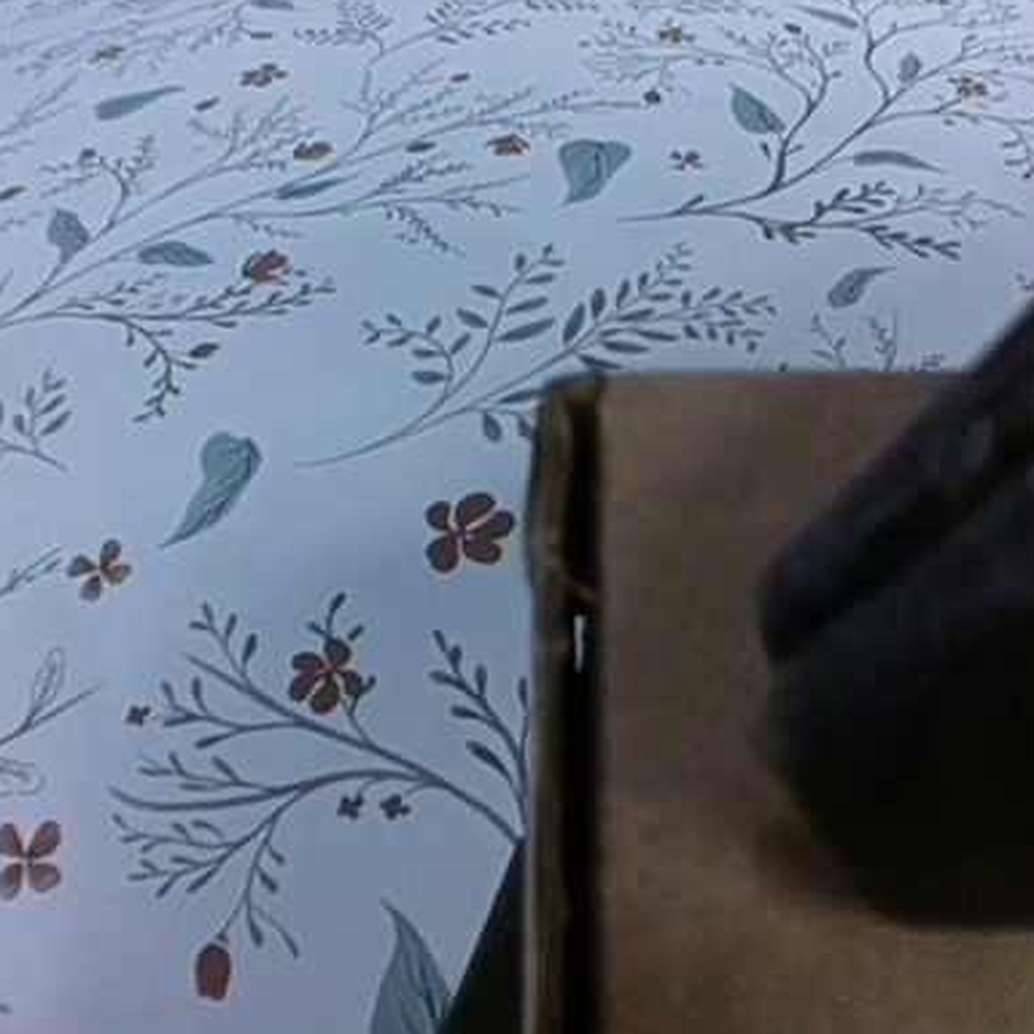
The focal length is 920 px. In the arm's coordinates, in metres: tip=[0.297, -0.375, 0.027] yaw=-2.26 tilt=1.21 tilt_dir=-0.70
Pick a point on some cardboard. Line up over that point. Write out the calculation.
Cardboard: pixel (693, 927)
Where the gripper would land: (589, 876)
Error right in the picture ~ 0.002 m
Error up in the picture ~ -0.019 m
Picture right, in the arm's axes = (cos(yaw), sin(yaw)) = (cos(-2.26), sin(-2.26)) = (-0.636, -0.772)
Picture up, in the arm's axes = (-sin(yaw), cos(yaw)) = (0.772, -0.636)
Move = error right * picture right + error up * picture up = 0.002 * (-0.636, -0.772) + (-0.019) * (0.772, -0.636) = (-0.016, 0.011) m
New position = tip + move = (0.297, -0.375) + (-0.016, 0.011) = (0.281, -0.364) m
Distance to move = sqrt((-0.016)**2 + 0.011**2) = 0.019 m
Already lined up (within 0.02 m)? 0.019 < 0.02, so yes
